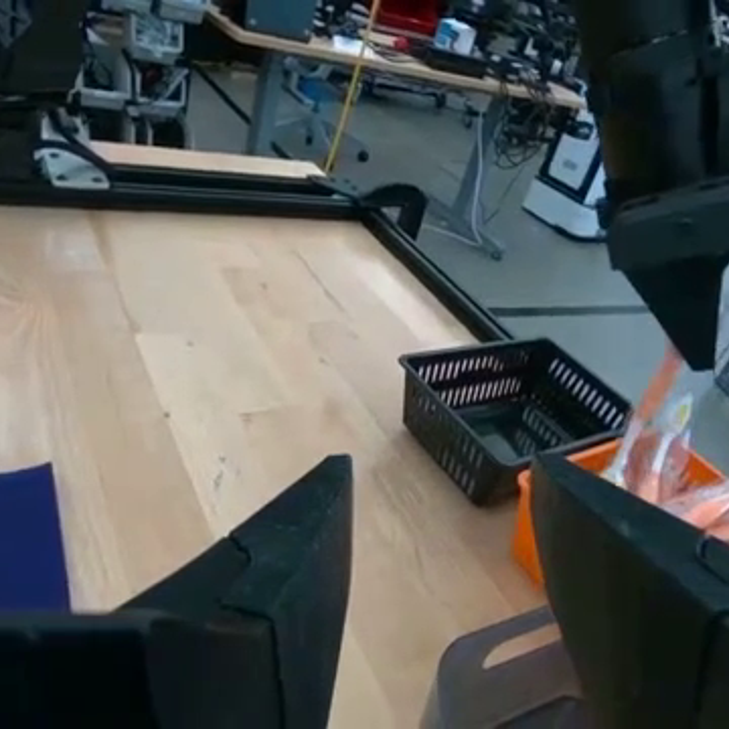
* **TCP to the black basket at [505, 401] along tool axis:** 38.5 centimetres.
* **L/R offset to the black basket at [505, 401]:** 9.2 centimetres to the right.
